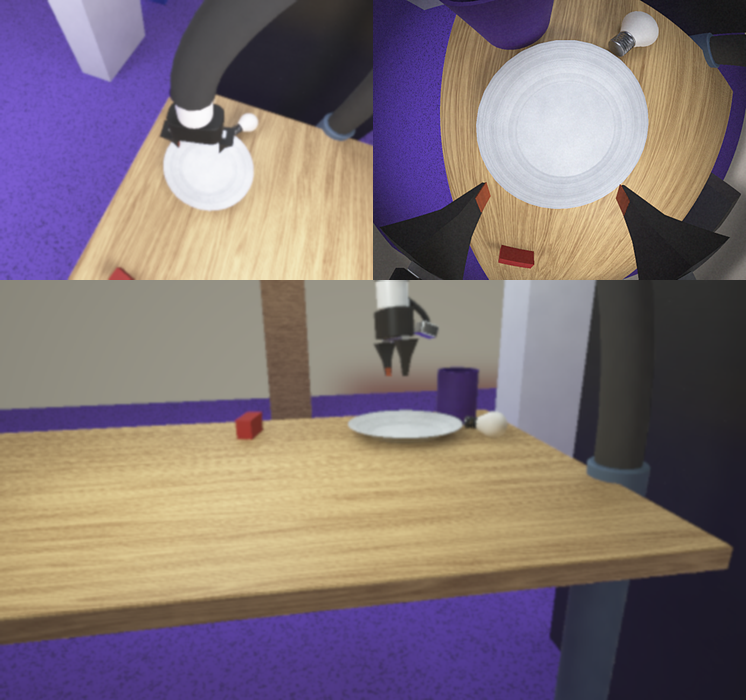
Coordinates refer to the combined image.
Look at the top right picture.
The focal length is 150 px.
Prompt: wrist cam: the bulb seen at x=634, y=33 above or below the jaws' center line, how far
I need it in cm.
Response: up 13.9

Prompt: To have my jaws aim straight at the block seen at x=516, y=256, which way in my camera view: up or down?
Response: down

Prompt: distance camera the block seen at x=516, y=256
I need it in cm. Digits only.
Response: 25.7

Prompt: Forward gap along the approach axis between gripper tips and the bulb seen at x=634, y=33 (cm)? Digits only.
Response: 8.8

